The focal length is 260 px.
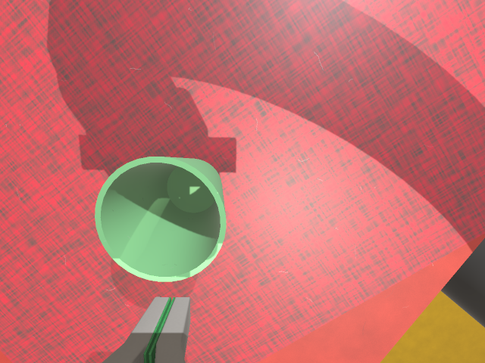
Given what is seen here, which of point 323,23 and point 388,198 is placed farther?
point 388,198

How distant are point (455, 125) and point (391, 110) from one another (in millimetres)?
52

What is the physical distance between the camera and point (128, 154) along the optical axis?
214 millimetres

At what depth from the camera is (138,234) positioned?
6.44 inches

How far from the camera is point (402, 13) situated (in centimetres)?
19.0

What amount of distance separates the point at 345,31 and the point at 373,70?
3.5 cm

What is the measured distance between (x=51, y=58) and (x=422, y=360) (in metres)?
1.830

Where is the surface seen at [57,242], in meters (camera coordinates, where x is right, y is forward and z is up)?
(-0.161, 0.231, -0.053)

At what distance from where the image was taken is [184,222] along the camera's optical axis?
20.2 centimetres

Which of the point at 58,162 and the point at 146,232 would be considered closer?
the point at 146,232

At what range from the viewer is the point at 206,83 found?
0.202m

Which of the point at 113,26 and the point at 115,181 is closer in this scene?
the point at 115,181

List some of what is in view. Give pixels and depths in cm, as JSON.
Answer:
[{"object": "cup", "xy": [162, 217], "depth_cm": 19.4}]

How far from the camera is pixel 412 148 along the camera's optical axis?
0.208 meters

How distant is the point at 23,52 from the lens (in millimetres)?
201

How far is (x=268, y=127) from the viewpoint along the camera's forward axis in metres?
0.208

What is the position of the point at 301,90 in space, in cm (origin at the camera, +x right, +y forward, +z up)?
(4.5, 20.2, 7.0)

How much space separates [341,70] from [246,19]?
3.13 inches
